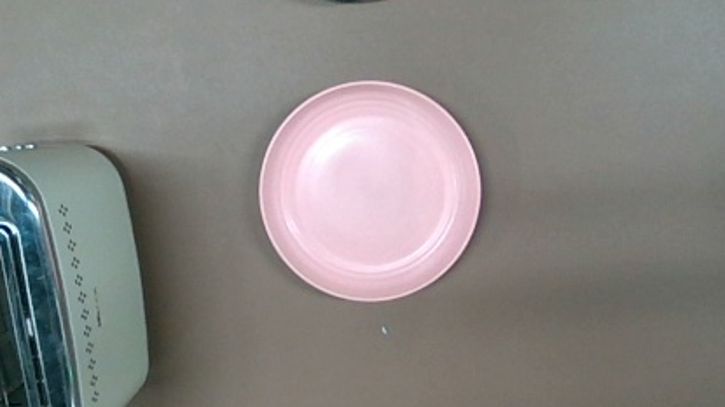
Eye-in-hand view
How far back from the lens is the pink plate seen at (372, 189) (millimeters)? 627
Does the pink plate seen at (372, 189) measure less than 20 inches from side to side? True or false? True.
